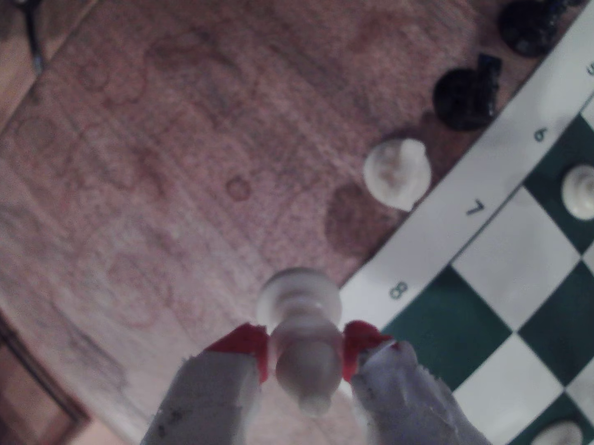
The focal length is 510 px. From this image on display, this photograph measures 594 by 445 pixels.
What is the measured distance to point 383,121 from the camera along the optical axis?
6.45 inches

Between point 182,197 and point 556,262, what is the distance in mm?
135

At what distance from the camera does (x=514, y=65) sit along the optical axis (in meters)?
0.156

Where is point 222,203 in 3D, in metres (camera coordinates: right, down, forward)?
(-0.025, -0.006, 0.173)

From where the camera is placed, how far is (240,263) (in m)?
0.175

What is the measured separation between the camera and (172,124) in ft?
0.564

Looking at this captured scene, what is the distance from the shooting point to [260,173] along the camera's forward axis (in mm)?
171

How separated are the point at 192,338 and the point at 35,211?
83 mm

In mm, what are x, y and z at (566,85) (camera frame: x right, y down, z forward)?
(97, -50, 152)

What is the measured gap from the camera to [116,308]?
0.600ft

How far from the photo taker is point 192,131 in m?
0.171

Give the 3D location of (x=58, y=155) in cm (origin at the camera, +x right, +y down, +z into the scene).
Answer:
(-9.3, -2.7, 17.9)

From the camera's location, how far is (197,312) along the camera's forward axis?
17.9 cm

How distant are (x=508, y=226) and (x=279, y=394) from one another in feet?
0.334

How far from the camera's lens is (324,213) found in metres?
0.170

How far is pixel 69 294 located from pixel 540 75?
0.650 ft

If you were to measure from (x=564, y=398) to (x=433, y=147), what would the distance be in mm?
113

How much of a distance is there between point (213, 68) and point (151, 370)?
0.380 feet
